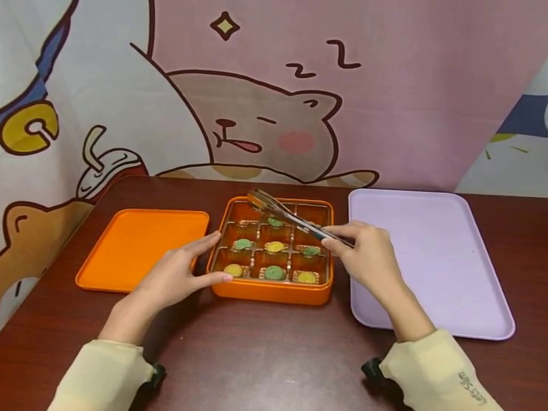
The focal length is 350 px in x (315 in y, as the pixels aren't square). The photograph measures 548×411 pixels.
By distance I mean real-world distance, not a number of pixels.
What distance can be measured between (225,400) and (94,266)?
31.3 centimetres

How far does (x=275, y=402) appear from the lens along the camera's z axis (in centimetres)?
42.8

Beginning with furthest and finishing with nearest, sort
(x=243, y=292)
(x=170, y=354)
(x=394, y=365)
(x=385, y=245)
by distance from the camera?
(x=243, y=292) > (x=170, y=354) > (x=385, y=245) > (x=394, y=365)

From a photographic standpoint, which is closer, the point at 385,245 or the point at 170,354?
the point at 385,245

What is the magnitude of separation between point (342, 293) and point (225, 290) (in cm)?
17.8

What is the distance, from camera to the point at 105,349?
378mm

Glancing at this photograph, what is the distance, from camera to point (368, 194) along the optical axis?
66.7 cm

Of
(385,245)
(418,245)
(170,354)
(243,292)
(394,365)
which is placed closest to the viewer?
(394,365)

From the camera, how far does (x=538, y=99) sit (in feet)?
1.608

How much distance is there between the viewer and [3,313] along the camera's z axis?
1.694ft

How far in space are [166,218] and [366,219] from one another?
37.1 cm

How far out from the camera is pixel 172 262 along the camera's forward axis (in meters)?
0.459

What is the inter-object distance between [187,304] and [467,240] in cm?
47.5

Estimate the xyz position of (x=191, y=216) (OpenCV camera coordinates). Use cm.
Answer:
(-15.4, 2.3, 64.6)

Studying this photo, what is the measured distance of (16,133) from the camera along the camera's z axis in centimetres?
48.6

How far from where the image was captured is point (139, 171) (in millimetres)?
764

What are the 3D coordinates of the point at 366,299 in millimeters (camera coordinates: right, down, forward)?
(130, 147, 493)

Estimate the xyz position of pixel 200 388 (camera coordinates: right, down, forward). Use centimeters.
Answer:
(-9.2, 25.3, 44.0)

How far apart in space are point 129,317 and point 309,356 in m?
0.236

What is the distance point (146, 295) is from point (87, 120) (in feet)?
1.314

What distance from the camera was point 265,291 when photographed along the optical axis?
0.500 meters

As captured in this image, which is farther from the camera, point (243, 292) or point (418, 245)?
point (418, 245)

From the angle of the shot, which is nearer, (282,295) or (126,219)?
(282,295)
